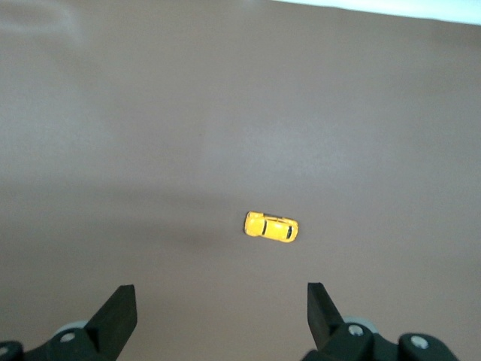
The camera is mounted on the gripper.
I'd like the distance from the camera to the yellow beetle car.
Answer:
Approx. 57.4 cm
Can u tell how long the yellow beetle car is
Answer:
Approx. 10.6 cm
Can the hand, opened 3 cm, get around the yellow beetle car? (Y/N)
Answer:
N
